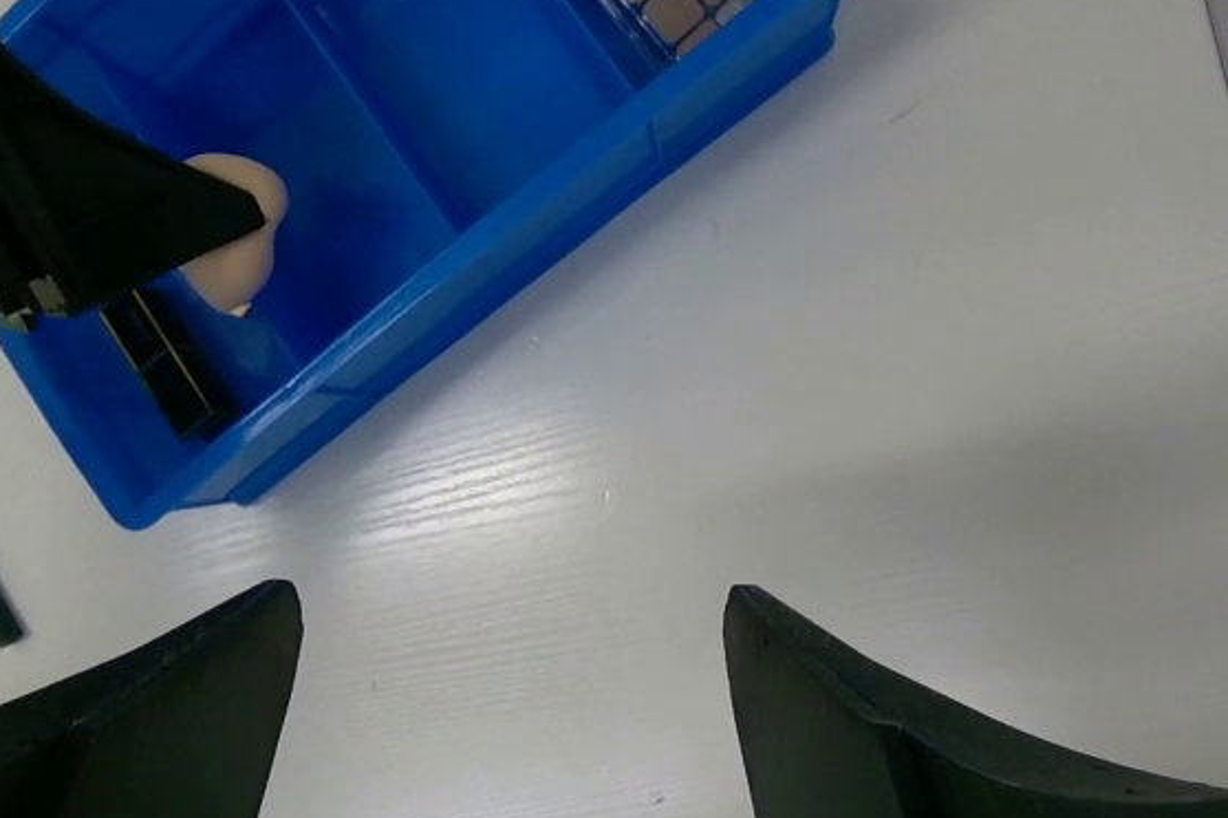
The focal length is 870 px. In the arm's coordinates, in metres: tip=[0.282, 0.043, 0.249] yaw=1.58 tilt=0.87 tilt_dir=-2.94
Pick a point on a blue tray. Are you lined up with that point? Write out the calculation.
Blue tray: pixel (457, 120)
Spot straight below the gripper: (656, 521)
Offset right in the picture ≈ -0.087 m
Offset up in the picture ≈ 0.178 m
Picture right, in the arm's axes = (cos(yaw), sin(yaw)) = (cos(1.58), sin(1.58)) = (-0.009, 1.000)
Picture up, in the arm's axes = (-sin(yaw), cos(yaw)) = (-1.000, -0.009)
Move = offset right × picture right + offset up × picture up = -0.087 × (-0.009, 1.000) + 0.178 × (-1.000, -0.009) = (-0.177, -0.089) m
New position = tip + move = (0.282, 0.043) + (-0.177, -0.089) = (0.105, -0.046) m
Length of the move = √((-0.177)² + (-0.089)²) = 0.198 m
Lined up (within 0.02 m)? 0.198 ≥ 0.02, so no
